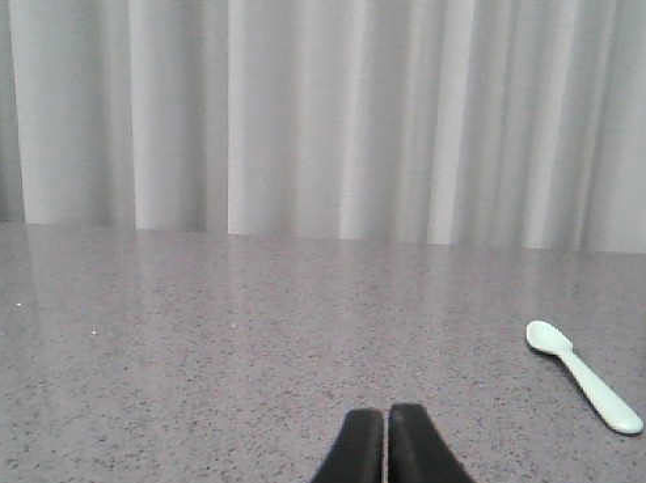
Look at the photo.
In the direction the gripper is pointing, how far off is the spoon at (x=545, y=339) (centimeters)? 36.0 centimeters
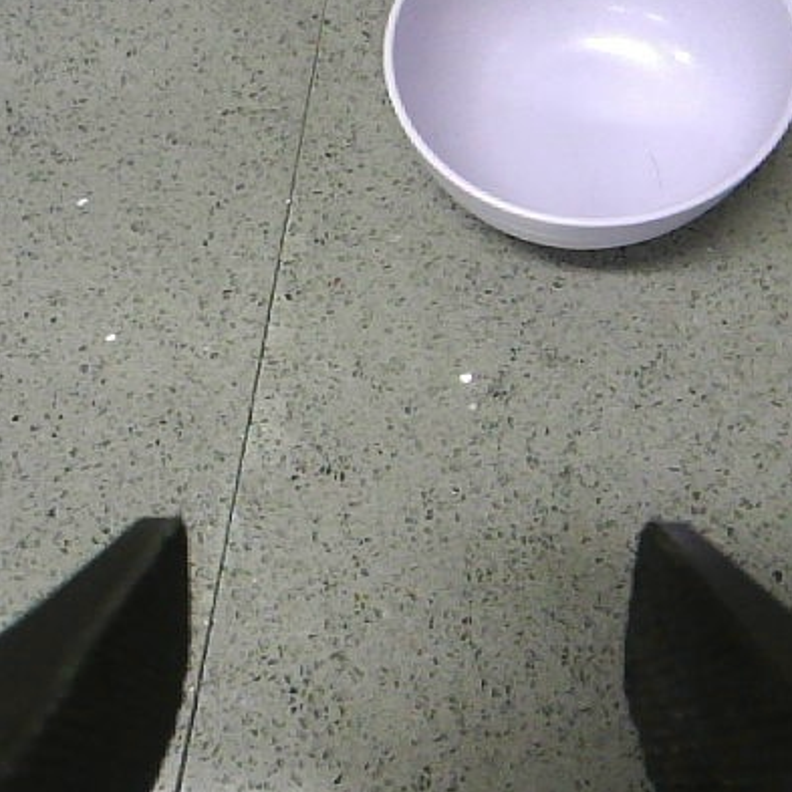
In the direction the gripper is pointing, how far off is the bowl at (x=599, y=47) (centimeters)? 29.0 centimeters
